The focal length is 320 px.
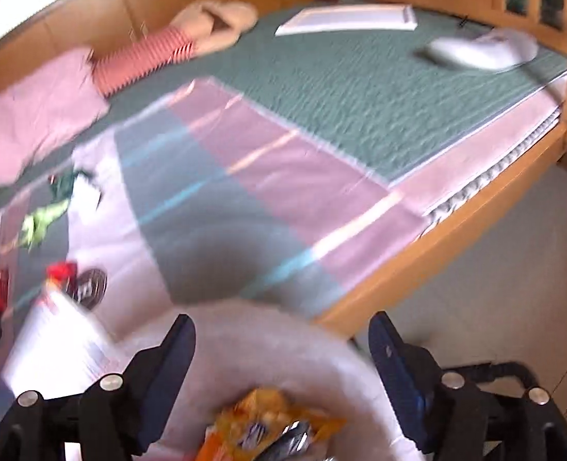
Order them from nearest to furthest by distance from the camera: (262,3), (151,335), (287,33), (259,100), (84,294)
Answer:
(151,335) → (84,294) → (259,100) → (287,33) → (262,3)

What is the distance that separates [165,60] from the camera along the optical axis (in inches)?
39.77

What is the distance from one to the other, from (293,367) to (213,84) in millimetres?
680

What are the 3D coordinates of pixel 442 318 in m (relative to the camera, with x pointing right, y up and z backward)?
(0.349, -0.192, -0.617)

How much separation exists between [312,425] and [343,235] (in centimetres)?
20.1

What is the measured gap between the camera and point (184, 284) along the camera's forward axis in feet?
1.115

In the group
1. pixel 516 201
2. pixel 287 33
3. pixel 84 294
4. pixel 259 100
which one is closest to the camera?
pixel 84 294

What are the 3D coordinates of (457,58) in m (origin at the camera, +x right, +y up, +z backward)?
(0.372, 0.372, -0.535)

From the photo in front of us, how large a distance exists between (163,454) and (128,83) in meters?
1.160

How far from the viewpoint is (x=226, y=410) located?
0.301 meters

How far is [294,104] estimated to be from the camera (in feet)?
1.864

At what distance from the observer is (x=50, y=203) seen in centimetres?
55.5

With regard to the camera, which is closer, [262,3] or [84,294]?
[84,294]

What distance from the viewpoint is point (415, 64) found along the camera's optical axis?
62.0cm

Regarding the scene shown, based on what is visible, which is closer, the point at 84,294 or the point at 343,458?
the point at 343,458

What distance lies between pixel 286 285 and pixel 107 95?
3.467 ft

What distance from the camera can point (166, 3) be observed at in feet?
3.718

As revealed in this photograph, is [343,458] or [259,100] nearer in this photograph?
[343,458]

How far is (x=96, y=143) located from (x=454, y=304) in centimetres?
94.6

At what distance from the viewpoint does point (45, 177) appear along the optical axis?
2.172 feet

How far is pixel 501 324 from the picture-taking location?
0.569 metres

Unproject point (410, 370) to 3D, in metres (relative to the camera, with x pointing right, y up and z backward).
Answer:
(0.036, -0.039, -0.078)

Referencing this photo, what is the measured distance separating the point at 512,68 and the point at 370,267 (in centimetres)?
67.3
